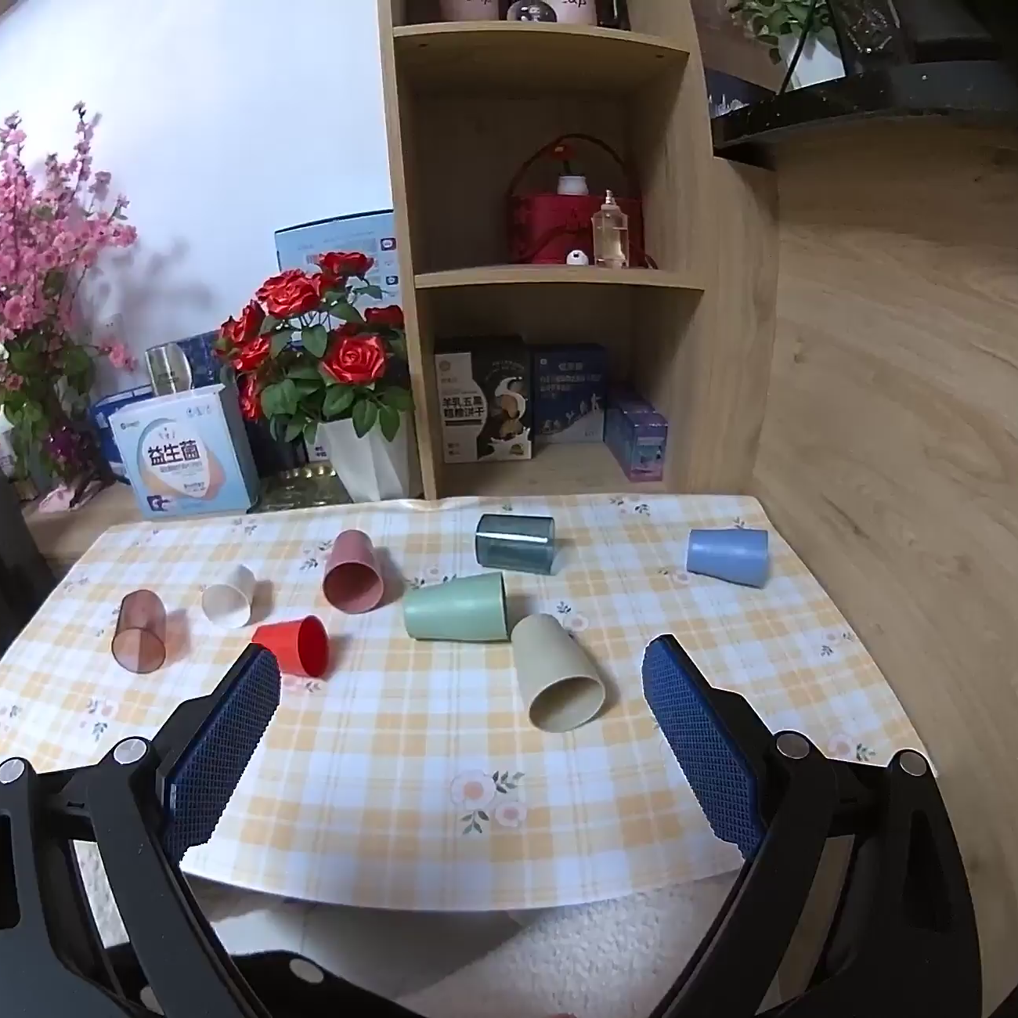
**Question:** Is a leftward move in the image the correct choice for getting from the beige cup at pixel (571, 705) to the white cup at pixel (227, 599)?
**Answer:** Yes

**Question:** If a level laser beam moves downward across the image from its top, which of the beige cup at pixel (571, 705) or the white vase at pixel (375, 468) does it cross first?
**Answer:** The white vase

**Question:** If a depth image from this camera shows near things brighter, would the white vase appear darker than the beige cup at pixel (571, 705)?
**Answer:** Yes

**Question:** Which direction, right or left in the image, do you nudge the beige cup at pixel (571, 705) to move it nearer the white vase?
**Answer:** Left

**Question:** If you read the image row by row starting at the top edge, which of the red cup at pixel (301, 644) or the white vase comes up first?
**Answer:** The white vase

